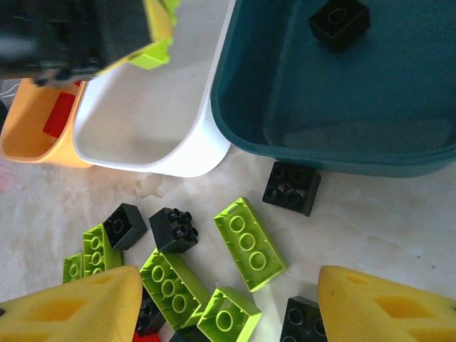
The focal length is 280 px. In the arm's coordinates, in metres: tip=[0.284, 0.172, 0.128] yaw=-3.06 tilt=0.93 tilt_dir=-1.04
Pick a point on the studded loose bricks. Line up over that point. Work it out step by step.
Studded loose bricks: at (249, 242)
Going straight down, the gripper lands at: (318, 278)
Offset right in the image ≈ -0.045 m
Offset up in the image ≈ 0.026 m
Image right, in the arm's axes = (cos(yaw), sin(yaw)) = (cos(-3.06), sin(-3.06)) = (-0.997, -0.082)
Image up, in the arm's axes = (-sin(yaw), cos(yaw)) = (0.082, -0.997)
Move = offset right × image right + offset up × image up = -0.045 × (-0.997, -0.082) + 0.026 × (0.082, -0.997) = (0.047, -0.022) m
Target = tip + move = (0.284, 0.172) + (0.047, -0.022) = (0.331, 0.150) m
Length of the move = √(0.047² + (-0.022)²) = 0.052 m
Lined up already (within 0.02 m)? 0.052 ≥ 0.02, so no
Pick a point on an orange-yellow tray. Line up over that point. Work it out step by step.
Orange-yellow tray: at (25, 143)
Going straight down, the gripper lands at: (318, 278)
Offset right in the image ≈ -0.356 m
Offset up in the image ≈ 0.174 m
Image right, in the arm's axes = (cos(yaw), sin(yaw)) = (cos(-3.06), sin(-3.06)) = (-0.997, -0.082)
Image up, in the arm's axes = (-sin(yaw), cos(yaw)) = (0.082, -0.997)
Move = offset right × image right + offset up × image up = -0.356 × (-0.997, -0.082) + 0.174 × (0.082, -0.997) = (0.369, -0.144) m
Target = tip + move = (0.284, 0.172) + (0.369, -0.144) = (0.653, 0.028) m
Length of the move = √(0.369² + (-0.144)²) = 0.396 m
Lined up already (within 0.02 m)? 0.396 ≥ 0.02, so no
